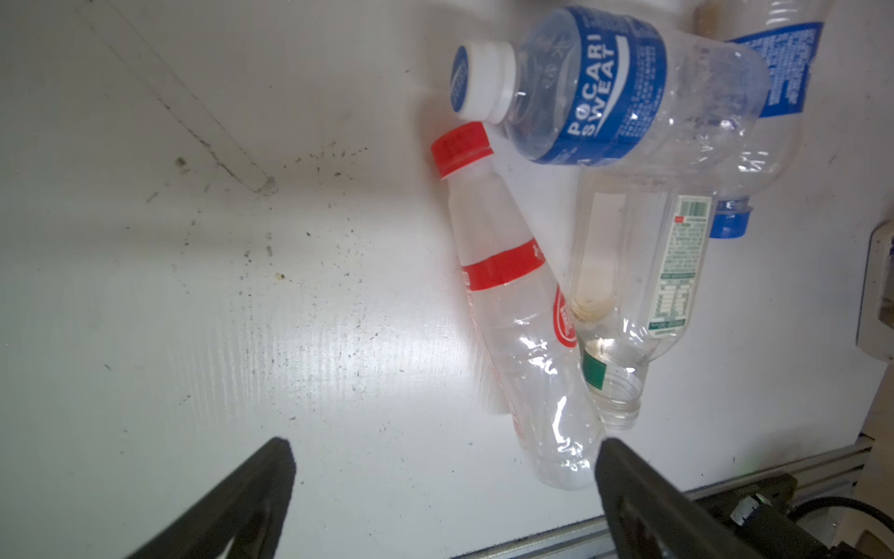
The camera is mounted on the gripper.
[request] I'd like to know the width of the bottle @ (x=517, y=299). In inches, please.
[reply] about 1.9 in
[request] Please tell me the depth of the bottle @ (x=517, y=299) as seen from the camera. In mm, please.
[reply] about 158 mm
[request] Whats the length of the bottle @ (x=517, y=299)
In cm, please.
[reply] about 19.7 cm
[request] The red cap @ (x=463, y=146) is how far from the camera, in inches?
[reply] about 5.9 in
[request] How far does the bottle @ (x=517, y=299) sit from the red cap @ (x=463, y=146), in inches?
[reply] about 3.0 in
